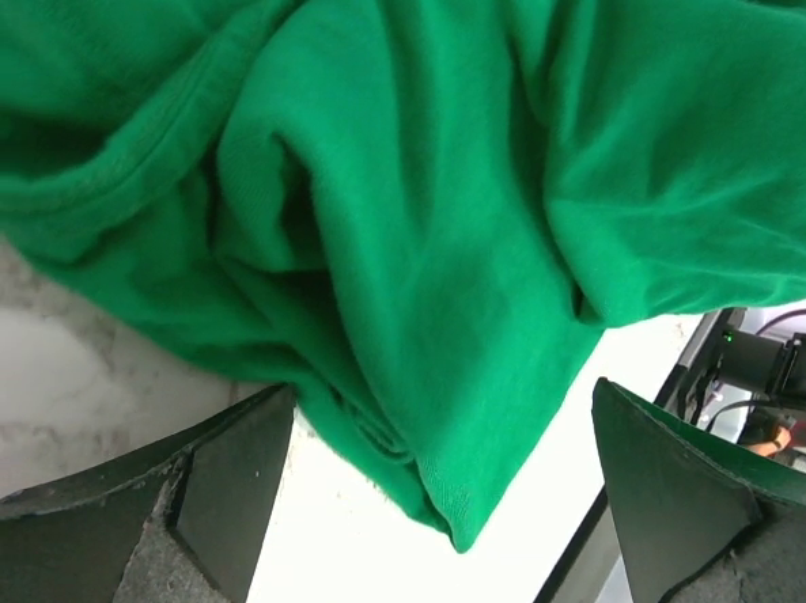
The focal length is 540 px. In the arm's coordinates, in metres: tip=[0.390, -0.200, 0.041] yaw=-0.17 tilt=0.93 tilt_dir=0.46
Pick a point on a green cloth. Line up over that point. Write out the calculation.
Green cloth: at (390, 207)
Going straight down, the gripper lands at: (436, 394)
Error right in the picture ≈ -0.015 m
Error up in the picture ≈ 0.054 m
Picture right, in the arm's axes = (cos(yaw), sin(yaw)) = (cos(-0.17), sin(-0.17)) = (0.986, -0.169)
Picture up, in the arm's axes = (-sin(yaw), cos(yaw)) = (0.169, 0.986)
Move = error right × picture right + error up × picture up = -0.015 × (0.986, -0.169) + 0.054 × (0.169, 0.986) = (-0.006, 0.056) m
Target = tip + move = (0.390, -0.200) + (-0.006, 0.056) = (0.384, -0.144) m
Distance to move = √((-0.006)² + 0.056²) = 0.056 m
Lined up before moving (within 0.02 m)? 0.056 ≥ 0.02, so no
